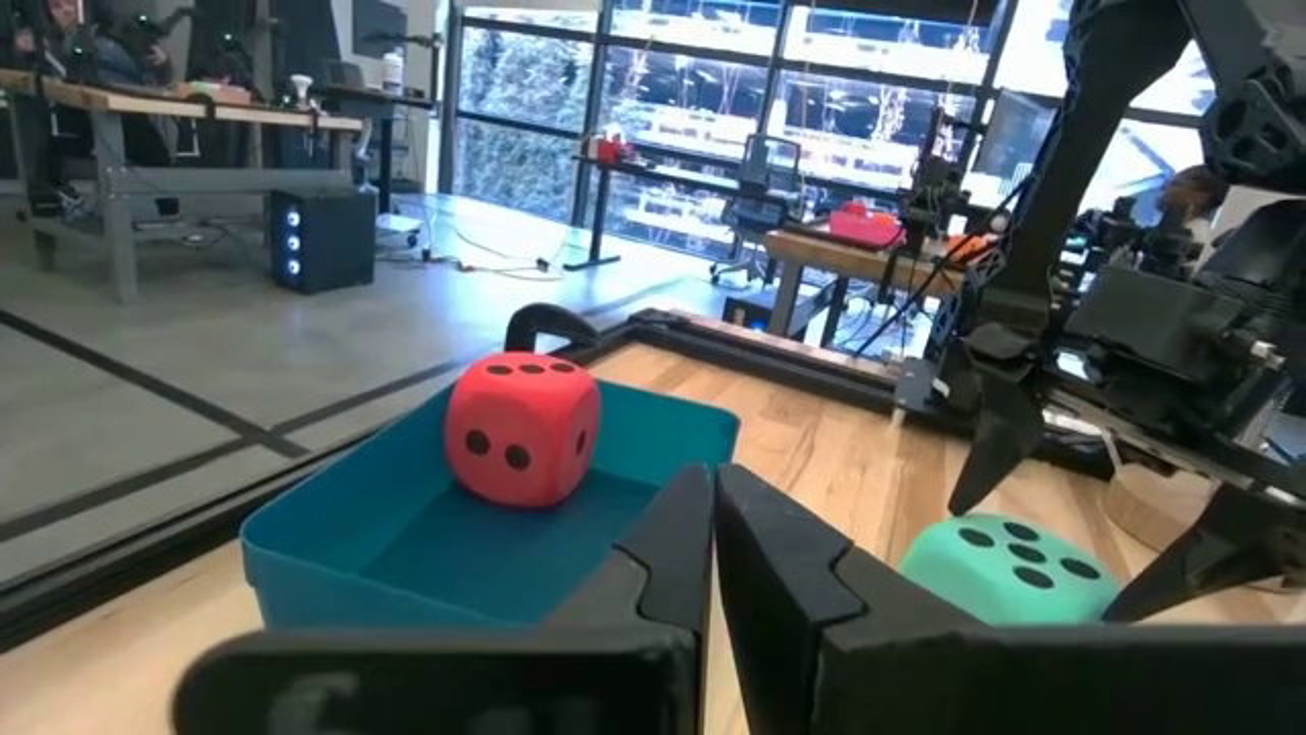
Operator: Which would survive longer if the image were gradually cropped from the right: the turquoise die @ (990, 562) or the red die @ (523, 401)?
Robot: the red die
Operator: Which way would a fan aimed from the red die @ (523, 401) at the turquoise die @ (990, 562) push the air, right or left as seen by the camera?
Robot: right
